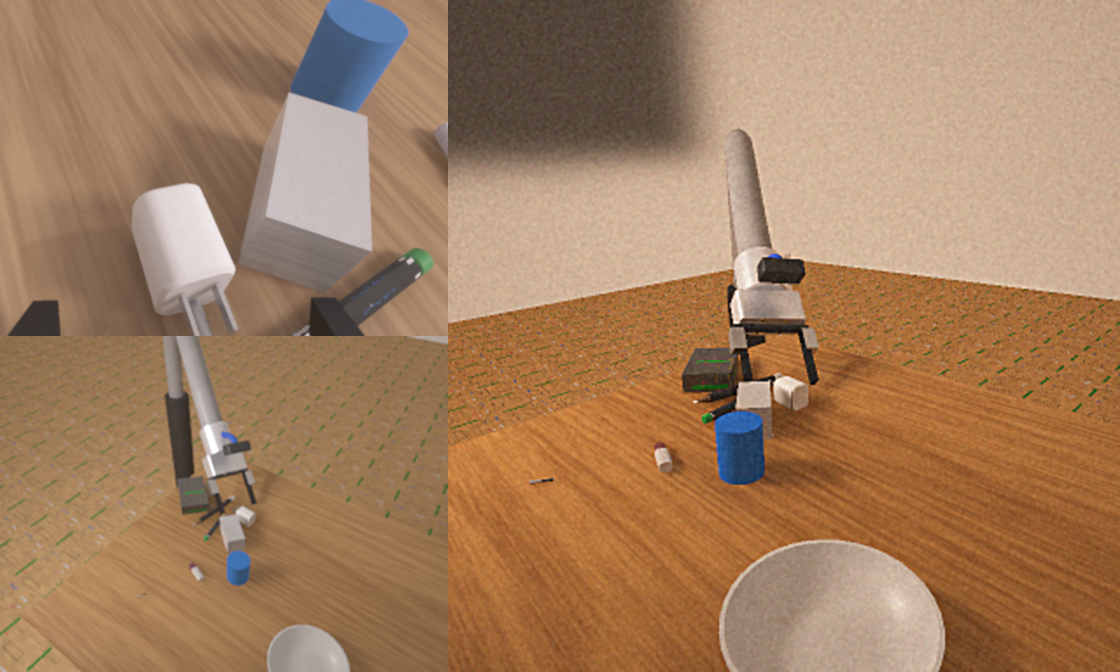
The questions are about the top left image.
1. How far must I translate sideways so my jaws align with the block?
Right 48 mm
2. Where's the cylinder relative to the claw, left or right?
Right
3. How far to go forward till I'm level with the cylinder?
91 mm
